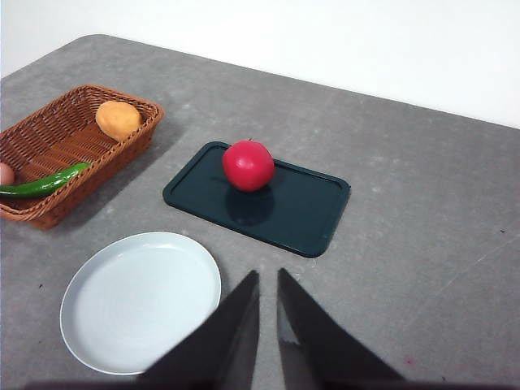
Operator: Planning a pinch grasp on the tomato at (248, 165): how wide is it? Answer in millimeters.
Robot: 74 mm.
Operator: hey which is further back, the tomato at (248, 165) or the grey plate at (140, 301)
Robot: The tomato.
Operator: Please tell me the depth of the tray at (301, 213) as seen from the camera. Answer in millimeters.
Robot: 547 mm.
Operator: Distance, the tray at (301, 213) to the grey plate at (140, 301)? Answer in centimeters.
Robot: 25.0 cm.
